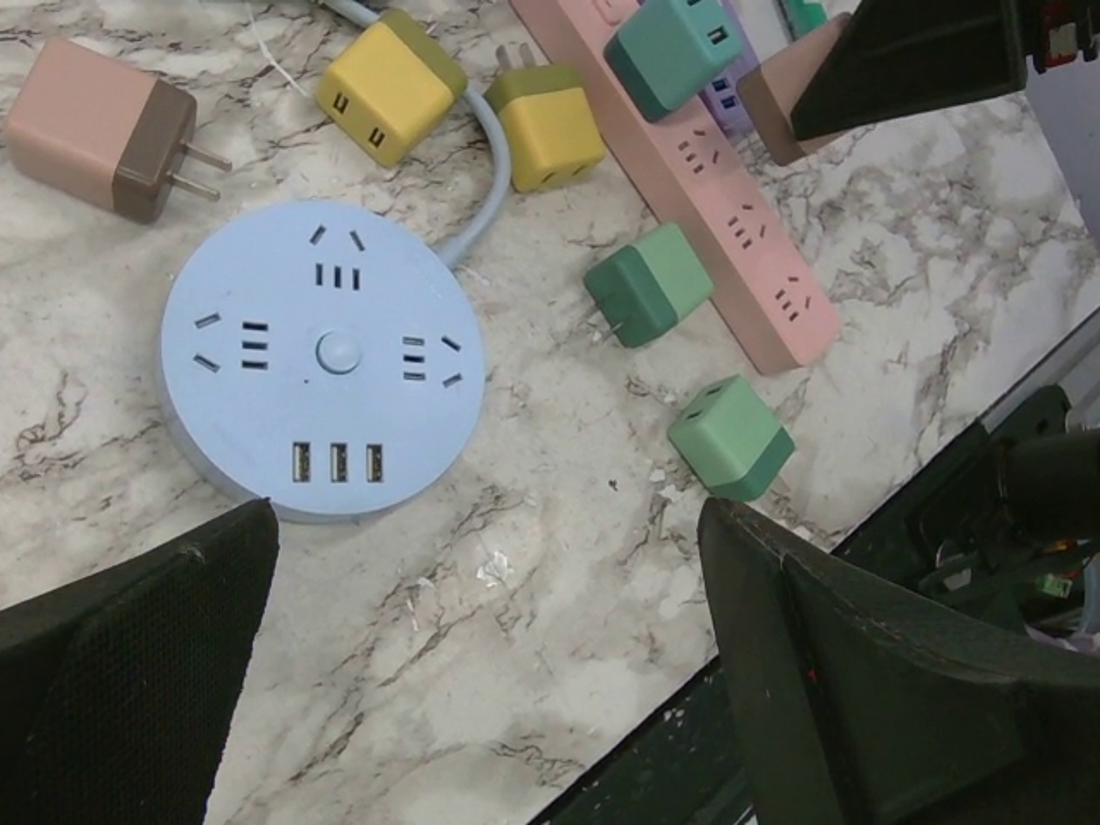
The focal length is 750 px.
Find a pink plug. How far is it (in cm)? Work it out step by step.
Position in the image: (98, 148)
Opposite edges: (91, 203), (147, 73)
Span in the image = √((147 − 91)² + (203 − 73)²) = 142 px
Actual span ≈ 4.5 cm
Distance = focal length × actual span / span in the image = 750 × 4.5 / 142 = 23.8 cm
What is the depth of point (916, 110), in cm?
26.4
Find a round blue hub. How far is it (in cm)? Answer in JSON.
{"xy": [323, 358], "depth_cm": 24.4}
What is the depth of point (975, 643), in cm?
7.6
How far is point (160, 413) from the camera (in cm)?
24.5
